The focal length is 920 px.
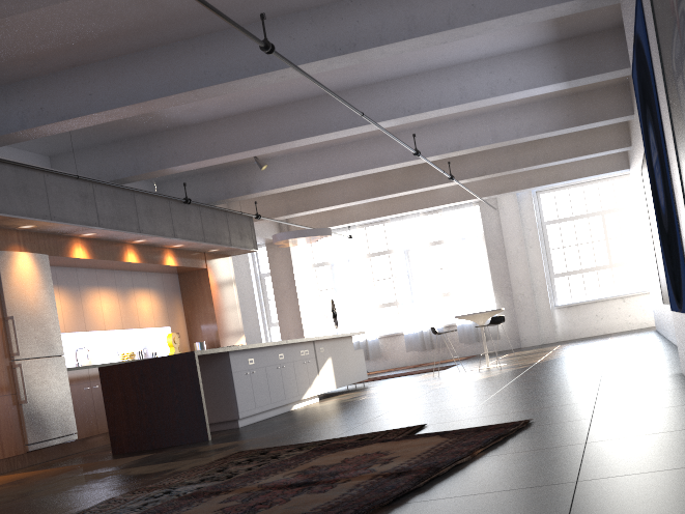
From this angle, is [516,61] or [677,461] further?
[516,61]

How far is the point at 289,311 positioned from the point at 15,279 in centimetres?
1062

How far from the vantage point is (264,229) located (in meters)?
20.3

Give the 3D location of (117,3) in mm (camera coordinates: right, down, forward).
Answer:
(-1911, -2157, 8286)

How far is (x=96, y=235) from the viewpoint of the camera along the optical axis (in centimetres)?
1245

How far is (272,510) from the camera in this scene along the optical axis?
4.29 meters

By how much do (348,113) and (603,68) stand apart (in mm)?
3205

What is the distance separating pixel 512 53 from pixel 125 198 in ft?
17.8

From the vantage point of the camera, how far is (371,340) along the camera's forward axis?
23.2 m

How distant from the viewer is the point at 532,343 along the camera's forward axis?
72.5ft

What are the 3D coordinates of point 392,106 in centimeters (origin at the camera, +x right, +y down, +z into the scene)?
(63, -189, 1172)

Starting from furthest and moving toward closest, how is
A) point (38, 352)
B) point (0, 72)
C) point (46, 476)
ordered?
point (38, 352)
point (0, 72)
point (46, 476)

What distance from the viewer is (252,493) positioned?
4.93m

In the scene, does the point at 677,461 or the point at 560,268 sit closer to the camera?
the point at 677,461

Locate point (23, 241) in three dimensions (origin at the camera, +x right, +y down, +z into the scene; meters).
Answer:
(-3.73, -0.16, 11.22)

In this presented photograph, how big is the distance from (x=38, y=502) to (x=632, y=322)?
17591mm

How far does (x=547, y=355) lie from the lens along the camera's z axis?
51.6ft

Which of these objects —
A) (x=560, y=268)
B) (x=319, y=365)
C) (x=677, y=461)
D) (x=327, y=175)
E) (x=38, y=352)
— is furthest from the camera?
(x=560, y=268)

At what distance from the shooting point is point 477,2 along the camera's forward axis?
8.53m

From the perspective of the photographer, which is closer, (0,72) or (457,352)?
(0,72)

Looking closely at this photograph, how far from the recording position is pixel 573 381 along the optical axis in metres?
9.18

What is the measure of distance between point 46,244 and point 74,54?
309cm

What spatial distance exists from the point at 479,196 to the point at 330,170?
496 centimetres
